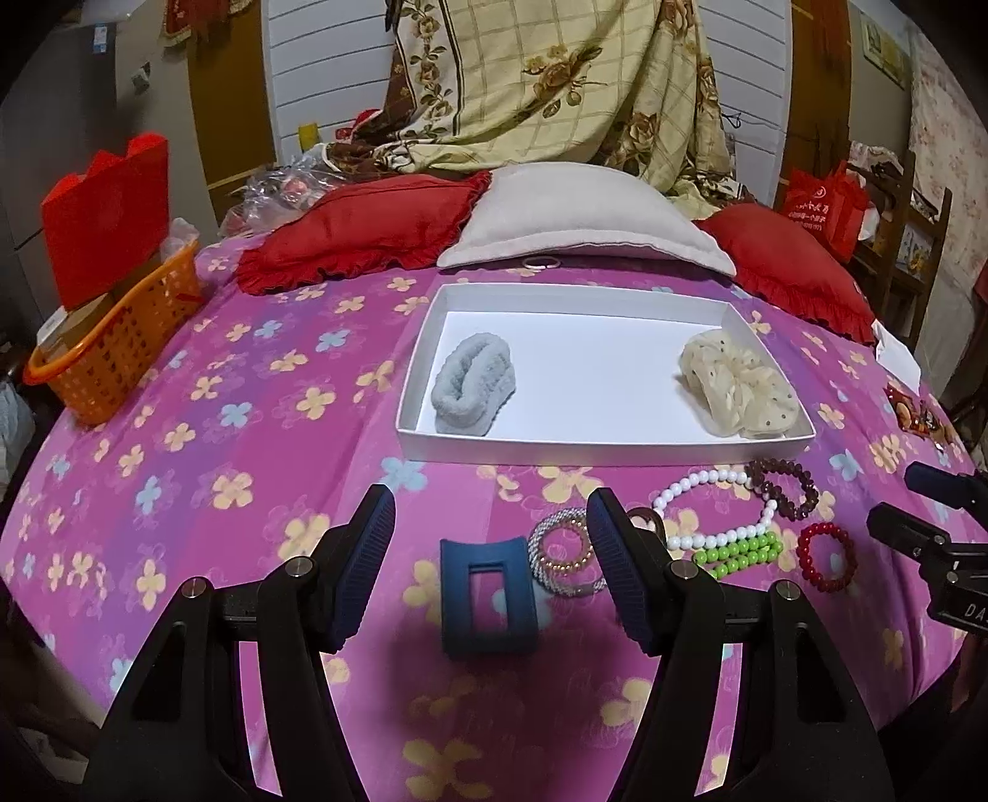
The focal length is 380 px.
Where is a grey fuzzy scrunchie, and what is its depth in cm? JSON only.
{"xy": [473, 383], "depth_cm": 26.1}
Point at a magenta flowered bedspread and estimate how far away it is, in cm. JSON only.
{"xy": [247, 445], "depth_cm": 28.0}
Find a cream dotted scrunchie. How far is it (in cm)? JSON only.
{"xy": [738, 383], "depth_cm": 27.6}
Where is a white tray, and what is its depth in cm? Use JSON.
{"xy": [427, 442], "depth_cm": 25.0}
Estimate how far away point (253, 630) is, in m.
0.060
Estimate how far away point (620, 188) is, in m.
0.474
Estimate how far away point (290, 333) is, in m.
0.398
